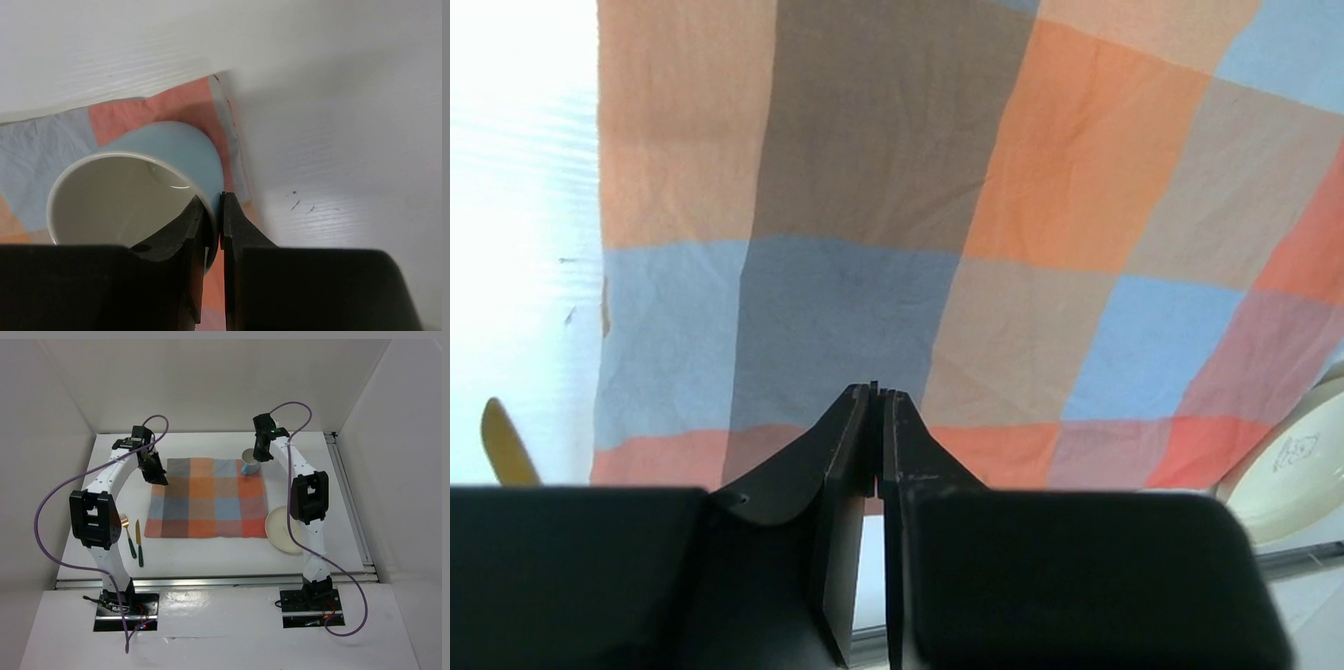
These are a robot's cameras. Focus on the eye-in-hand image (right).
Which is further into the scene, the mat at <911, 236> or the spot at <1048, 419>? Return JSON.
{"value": "spot at <1048, 419>"}

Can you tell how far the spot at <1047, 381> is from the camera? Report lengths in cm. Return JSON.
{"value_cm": 32.9}

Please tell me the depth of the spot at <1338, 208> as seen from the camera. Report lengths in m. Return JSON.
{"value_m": 0.323}

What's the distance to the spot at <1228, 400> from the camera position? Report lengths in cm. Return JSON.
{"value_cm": 40.0}

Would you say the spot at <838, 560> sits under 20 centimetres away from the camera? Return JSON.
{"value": true}

